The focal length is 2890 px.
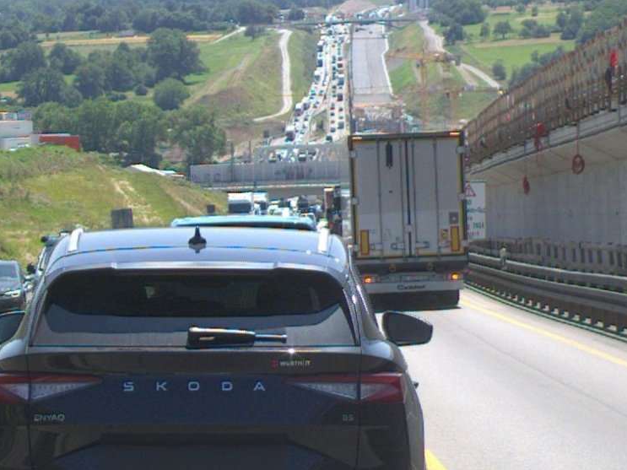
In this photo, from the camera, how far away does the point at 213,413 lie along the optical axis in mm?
10505

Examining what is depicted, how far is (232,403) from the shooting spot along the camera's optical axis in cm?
1048

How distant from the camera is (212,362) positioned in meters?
10.4

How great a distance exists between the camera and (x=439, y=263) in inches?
2543

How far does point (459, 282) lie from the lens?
6458cm

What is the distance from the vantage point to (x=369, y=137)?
6471 centimetres

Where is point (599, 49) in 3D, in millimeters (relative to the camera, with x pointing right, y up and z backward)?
(7578, 4878, -76709)

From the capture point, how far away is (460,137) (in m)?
64.5

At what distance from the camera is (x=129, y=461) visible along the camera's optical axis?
10530 mm

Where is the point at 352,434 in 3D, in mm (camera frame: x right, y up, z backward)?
(144, -726, -10598)

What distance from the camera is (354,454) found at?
1054 centimetres

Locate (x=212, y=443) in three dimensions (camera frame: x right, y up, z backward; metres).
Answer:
(-0.37, -0.75, -10.50)
